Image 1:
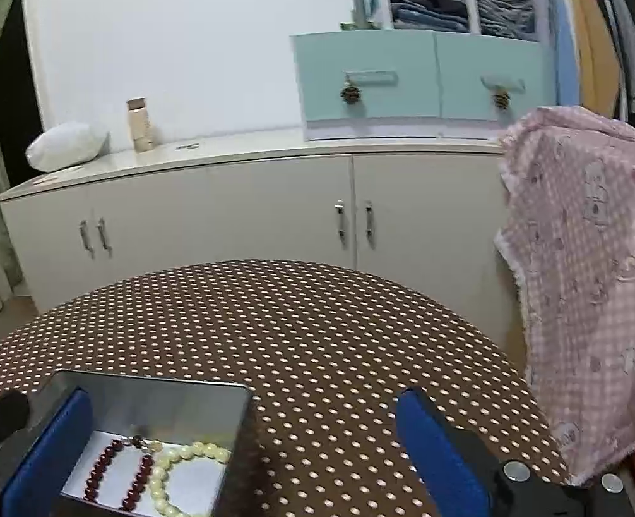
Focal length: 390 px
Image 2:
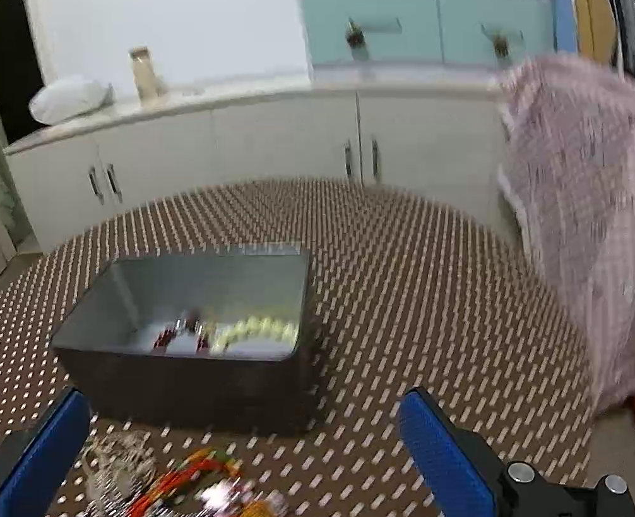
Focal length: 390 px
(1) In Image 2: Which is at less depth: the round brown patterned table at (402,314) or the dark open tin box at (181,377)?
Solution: Looks like the dark open tin box.
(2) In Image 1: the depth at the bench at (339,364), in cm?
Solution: The bench at (339,364) sits about 31.8 cm away.
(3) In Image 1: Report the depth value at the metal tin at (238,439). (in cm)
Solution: Its depth is about 17.0 cm.
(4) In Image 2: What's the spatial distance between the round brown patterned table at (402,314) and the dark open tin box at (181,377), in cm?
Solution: I'd say 17.0 cm.
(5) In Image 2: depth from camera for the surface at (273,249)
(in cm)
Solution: That's 24.7 cm.
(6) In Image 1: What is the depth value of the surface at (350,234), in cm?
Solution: Depth: 99.9 cm.
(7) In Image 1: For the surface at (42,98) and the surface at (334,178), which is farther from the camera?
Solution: The surface at (42,98) is the farther one.
